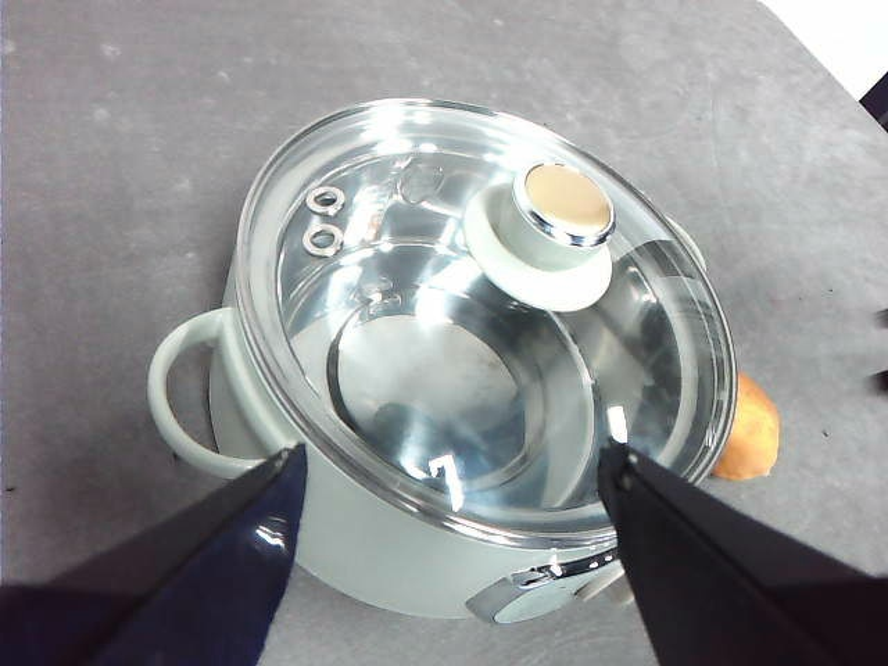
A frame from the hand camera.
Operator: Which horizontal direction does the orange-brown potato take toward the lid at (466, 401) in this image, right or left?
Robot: left
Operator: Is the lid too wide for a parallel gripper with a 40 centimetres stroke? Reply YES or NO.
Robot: NO
